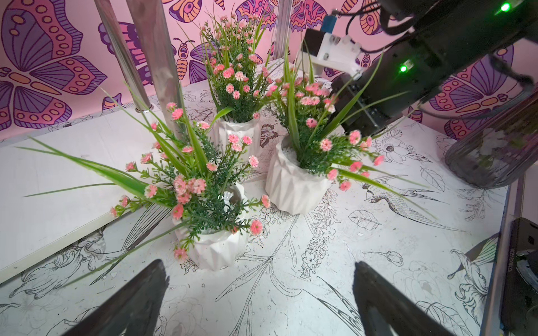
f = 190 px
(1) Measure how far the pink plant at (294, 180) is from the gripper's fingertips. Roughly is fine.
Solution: 16 centimetres
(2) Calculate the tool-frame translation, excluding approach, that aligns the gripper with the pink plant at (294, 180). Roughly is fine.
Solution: right: 4 centimetres, then down: 4 centimetres
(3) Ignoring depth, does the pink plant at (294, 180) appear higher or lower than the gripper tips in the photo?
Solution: higher
